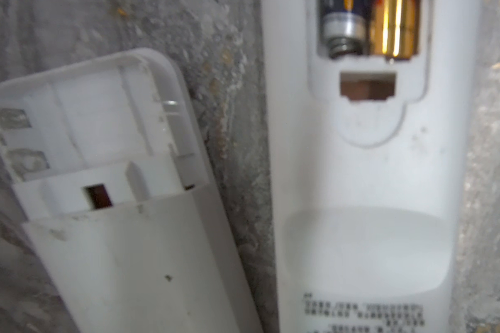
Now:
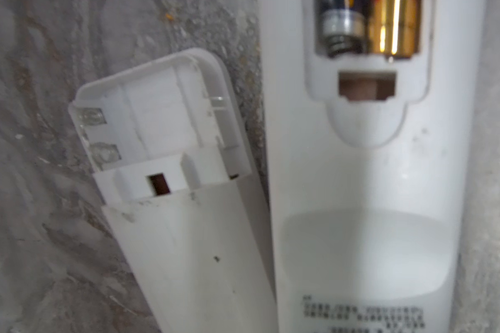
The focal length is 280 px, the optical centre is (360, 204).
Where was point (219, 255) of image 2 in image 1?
[171, 273]
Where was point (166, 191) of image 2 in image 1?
[107, 204]
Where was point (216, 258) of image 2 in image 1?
[167, 277]
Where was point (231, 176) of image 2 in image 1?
[186, 187]
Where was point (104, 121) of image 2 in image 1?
[28, 125]
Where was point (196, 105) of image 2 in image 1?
[151, 110]
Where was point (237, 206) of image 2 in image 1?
[196, 221]
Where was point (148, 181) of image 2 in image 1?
[84, 192]
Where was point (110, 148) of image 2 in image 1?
[35, 155]
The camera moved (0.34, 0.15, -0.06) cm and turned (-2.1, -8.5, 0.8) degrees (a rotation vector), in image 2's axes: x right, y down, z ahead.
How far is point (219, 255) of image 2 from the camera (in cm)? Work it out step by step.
Same point in image 1: (171, 273)
Lens distortion: small, but non-square pixels can throw off triangulation
Depth by eye ≈ 8.7 cm
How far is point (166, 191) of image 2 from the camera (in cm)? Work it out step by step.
Same point in image 1: (107, 204)
Lens distortion: small
Without the rotation = (107, 204) rotated by (2.1, 8.5, -0.8) degrees = (174, 197)
Parallax in x = 174 - 166 = 8 px, too small to triangulate
Depth by eye ≈ 8.6 cm
